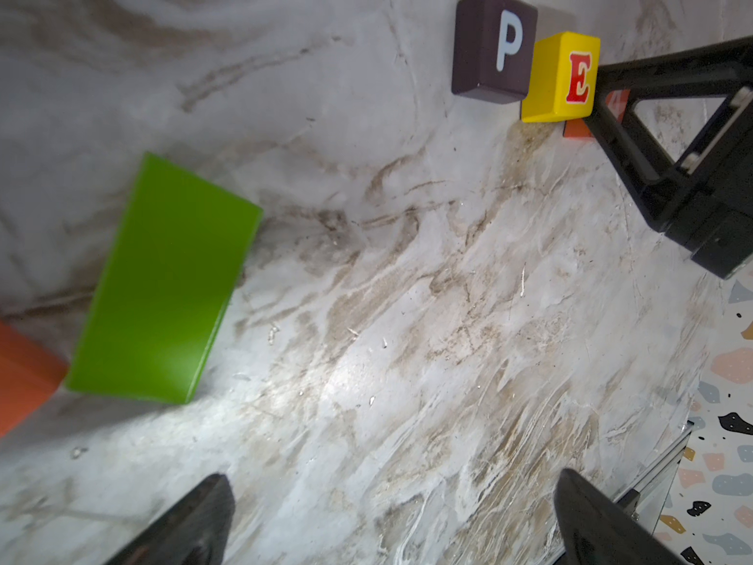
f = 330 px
how far till the fingertips are even with the plain green bar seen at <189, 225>
A rough figure will do.
I'd say 2 cm.
Say how the jaws should travel, in their own frame, to arrive at the orange block seen at <5, 373>. A rough figure will do.
About 9 cm left, 4 cm up and 0 cm back.
the move, not forward, that aims the claw at the plain green bar? A rough figure will do.
I'd say 5 cm left and 7 cm up.
